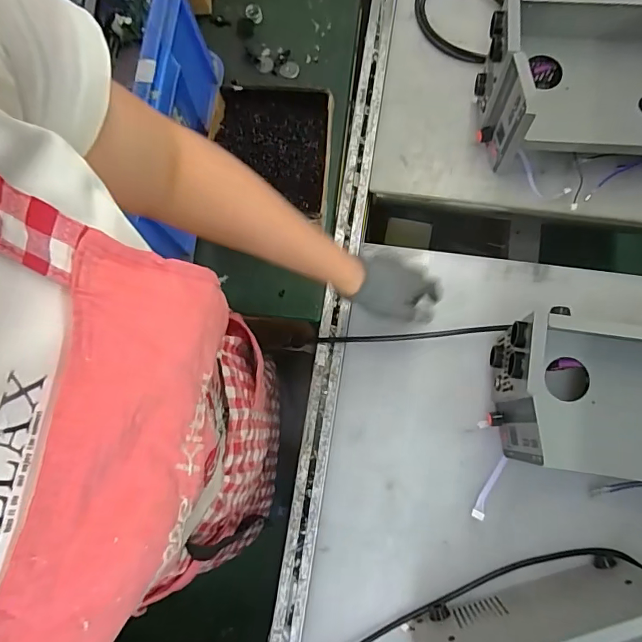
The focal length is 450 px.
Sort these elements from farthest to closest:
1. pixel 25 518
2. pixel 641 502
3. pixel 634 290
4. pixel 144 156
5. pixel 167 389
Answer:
pixel 634 290, pixel 641 502, pixel 144 156, pixel 167 389, pixel 25 518

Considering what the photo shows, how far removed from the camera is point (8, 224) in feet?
0.64

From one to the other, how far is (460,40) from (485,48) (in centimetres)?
4.5

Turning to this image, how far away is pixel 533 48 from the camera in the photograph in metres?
0.65

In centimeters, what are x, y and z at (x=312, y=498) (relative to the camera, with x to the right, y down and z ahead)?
(-0.8, 24.2, 60.9)

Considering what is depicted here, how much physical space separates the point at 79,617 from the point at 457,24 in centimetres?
87.8

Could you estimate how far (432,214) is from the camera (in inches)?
35.75

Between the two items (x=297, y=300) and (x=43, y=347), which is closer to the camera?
(x=43, y=347)

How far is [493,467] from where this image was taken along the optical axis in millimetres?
573

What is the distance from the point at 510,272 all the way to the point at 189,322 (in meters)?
0.52

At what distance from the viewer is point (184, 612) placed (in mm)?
1230

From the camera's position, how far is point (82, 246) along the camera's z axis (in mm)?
218

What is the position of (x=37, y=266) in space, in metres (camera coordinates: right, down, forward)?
(-0.115, -0.021, 0.204)

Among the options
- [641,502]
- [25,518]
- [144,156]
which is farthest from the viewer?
[641,502]

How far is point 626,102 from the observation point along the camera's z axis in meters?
0.59

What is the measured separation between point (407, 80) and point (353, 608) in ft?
2.56

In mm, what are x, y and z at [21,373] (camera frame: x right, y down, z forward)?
(-119, 22, 199)

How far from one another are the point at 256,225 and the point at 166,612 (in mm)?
1229

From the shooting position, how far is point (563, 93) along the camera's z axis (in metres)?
0.60

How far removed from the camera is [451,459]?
0.59m

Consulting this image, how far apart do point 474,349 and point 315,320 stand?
0.23 metres

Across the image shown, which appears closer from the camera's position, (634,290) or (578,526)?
(578,526)

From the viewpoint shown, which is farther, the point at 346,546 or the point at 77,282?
the point at 346,546
